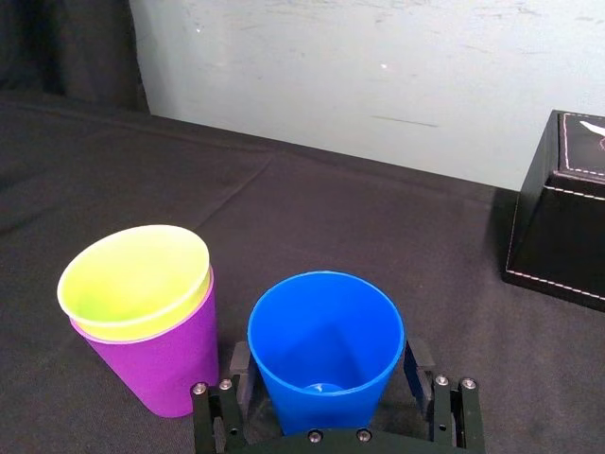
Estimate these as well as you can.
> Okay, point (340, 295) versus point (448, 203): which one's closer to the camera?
I'd say point (340, 295).
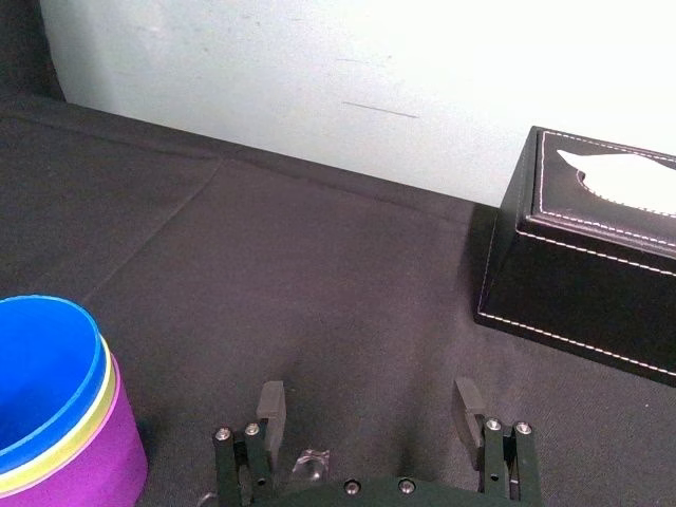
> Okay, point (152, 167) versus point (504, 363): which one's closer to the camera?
I'd say point (504, 363).
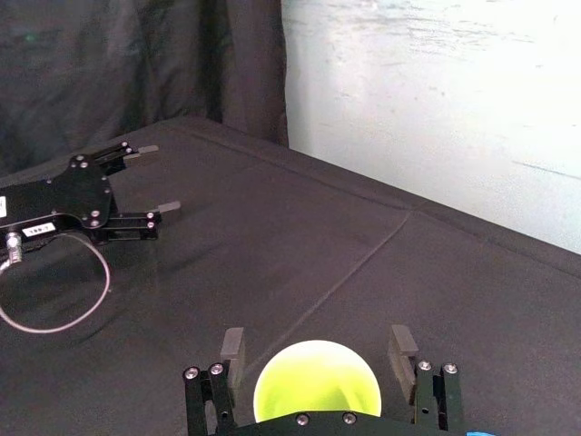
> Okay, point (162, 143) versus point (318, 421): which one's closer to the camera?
I'd say point (318, 421).
